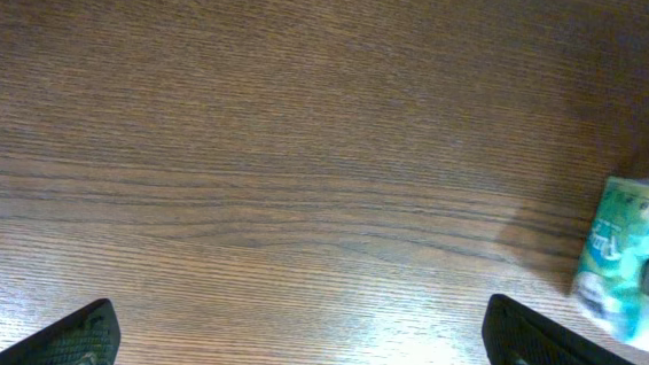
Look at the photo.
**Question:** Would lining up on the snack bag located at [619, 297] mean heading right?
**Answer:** Yes.

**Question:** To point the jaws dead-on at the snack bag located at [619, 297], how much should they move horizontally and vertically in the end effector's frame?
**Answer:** Right 16.7 cm and down 6.6 cm.

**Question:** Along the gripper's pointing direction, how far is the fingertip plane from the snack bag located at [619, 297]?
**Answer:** 7.8 cm.

